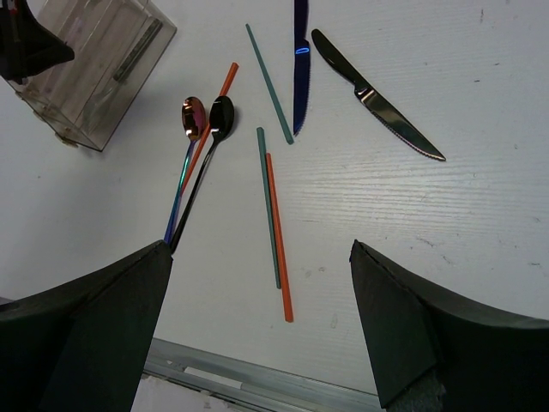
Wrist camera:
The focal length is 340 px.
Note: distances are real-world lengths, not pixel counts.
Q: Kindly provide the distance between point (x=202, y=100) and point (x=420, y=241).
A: about 12.7 inches
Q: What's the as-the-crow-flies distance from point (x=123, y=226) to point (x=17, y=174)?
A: about 12.0 inches
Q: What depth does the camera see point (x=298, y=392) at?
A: about 12.9 inches
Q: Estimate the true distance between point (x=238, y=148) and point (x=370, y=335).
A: about 12.8 inches
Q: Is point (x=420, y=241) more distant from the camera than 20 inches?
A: no
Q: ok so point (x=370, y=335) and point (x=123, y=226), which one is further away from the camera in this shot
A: point (x=123, y=226)
